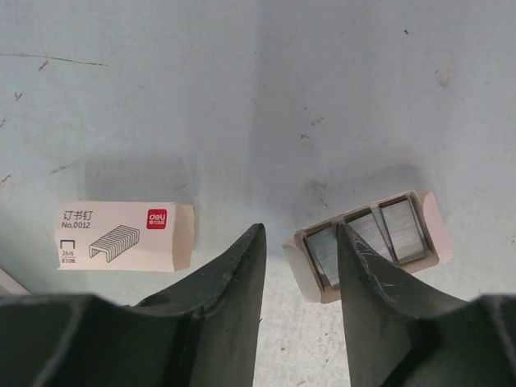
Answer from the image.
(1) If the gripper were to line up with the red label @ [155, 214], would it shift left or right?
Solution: From what I can see, left.
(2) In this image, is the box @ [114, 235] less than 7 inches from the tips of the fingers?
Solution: Yes
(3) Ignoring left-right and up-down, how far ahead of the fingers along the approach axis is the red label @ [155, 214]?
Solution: Around 0.5 centimeters forward.
